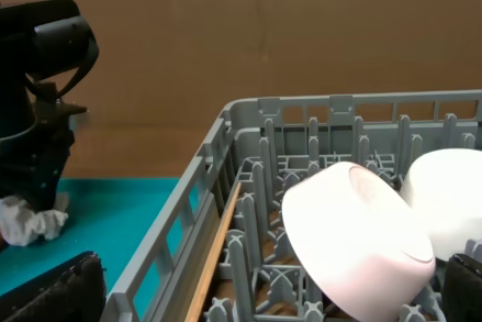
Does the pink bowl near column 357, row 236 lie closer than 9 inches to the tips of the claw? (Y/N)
Y
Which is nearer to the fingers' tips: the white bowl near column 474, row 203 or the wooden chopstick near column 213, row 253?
the white bowl
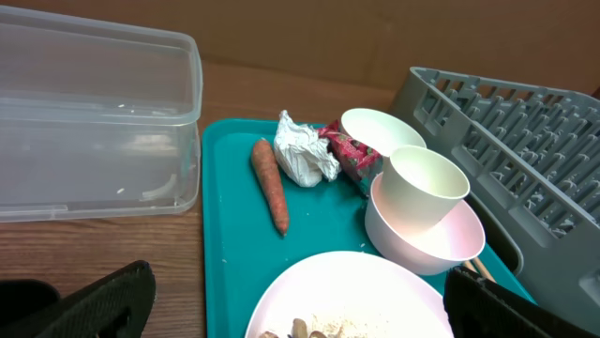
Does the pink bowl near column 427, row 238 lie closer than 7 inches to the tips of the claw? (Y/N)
N
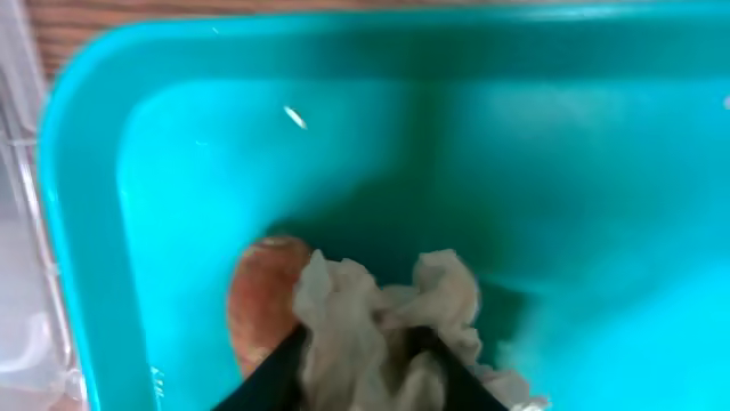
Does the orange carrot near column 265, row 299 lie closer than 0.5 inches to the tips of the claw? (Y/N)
N
